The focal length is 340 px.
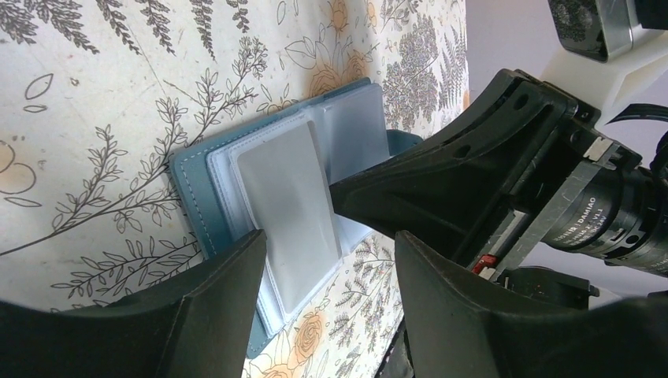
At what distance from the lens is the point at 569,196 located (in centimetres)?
14.8

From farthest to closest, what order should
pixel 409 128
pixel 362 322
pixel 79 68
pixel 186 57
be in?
pixel 409 128
pixel 362 322
pixel 186 57
pixel 79 68

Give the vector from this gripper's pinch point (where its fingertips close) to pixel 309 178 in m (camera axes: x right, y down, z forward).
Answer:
(-0.011, -0.026, 0.023)

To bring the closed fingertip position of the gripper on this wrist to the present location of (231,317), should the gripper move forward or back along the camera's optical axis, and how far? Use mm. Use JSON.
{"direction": "back", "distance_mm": 48}

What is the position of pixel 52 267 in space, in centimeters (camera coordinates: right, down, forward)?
(-8.1, 2.1, 9.6)

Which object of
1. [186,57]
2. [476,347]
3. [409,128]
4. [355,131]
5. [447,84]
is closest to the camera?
[476,347]

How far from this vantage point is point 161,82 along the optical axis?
0.118 meters

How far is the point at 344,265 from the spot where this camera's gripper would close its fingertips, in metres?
0.092

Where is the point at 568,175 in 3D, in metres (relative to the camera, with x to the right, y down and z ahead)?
(0.099, -0.007, 0.143)

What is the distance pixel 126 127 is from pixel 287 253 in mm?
86

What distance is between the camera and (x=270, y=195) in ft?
0.498

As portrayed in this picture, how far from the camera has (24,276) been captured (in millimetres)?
91

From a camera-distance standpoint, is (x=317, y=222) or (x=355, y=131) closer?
(x=317, y=222)

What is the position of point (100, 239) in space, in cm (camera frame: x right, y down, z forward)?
(-7.4, 1.5, 10.5)

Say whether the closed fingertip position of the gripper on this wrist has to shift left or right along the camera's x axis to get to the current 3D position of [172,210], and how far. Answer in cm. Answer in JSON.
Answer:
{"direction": "left", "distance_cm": 5.8}

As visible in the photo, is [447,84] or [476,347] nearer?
[476,347]

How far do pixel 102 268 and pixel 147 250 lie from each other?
0.58 inches

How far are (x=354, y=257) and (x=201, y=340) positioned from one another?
0.174 meters

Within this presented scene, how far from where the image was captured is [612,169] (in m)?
0.164

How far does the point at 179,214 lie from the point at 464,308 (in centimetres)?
10.4

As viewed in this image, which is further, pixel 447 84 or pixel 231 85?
pixel 447 84

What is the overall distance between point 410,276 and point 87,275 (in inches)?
4.11

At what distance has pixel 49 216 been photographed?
0.308ft

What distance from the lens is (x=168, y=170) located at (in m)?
0.123

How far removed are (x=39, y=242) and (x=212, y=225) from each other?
52 millimetres

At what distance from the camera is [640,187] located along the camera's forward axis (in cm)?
16.5

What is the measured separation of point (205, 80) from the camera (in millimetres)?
132
